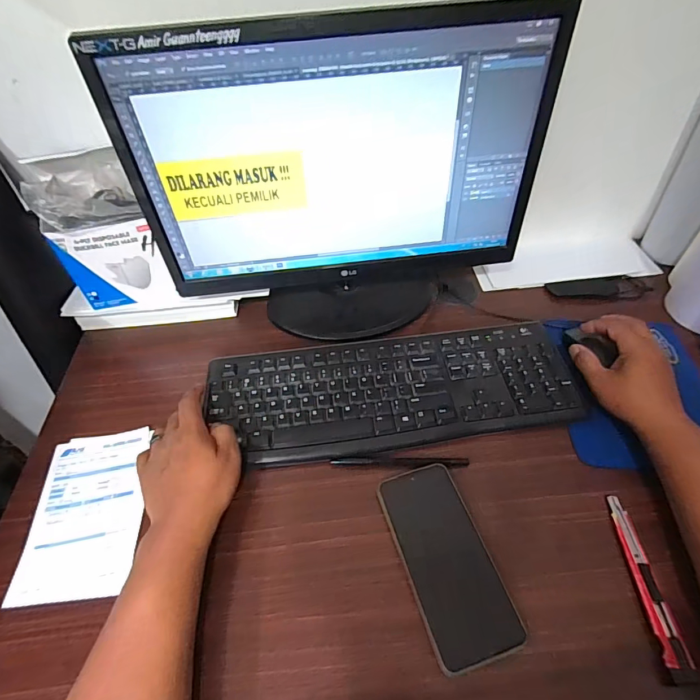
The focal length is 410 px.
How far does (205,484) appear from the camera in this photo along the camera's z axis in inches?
14.58

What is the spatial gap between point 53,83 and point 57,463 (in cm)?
42.2

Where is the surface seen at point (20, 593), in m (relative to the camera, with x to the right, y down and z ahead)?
(-0.307, 0.226, 0.384)

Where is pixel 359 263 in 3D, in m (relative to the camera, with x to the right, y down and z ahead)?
(0.012, -0.111, 0.529)

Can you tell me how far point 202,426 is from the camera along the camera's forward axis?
408mm

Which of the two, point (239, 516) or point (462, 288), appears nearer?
point (239, 516)

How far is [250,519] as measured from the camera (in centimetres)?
42.0

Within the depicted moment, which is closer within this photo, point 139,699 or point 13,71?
point 139,699

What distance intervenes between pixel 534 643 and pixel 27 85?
74.0 cm

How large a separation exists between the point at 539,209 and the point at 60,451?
71.7cm

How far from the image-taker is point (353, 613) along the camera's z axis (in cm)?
36.3

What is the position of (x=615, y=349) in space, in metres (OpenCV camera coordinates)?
(0.306, -0.001, 0.475)

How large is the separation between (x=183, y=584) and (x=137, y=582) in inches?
1.45

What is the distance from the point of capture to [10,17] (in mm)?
410

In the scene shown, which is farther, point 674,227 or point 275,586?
point 674,227

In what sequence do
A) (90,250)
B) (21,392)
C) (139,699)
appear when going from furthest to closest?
(21,392) > (90,250) > (139,699)

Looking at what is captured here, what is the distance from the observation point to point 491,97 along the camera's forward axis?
1.339ft

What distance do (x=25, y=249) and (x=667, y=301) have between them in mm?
892

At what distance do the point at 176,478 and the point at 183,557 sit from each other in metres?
0.066

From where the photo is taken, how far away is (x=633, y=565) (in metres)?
0.372

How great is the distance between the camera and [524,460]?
0.445 meters

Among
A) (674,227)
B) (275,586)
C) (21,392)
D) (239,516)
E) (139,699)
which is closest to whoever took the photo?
(139,699)

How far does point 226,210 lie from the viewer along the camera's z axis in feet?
1.520
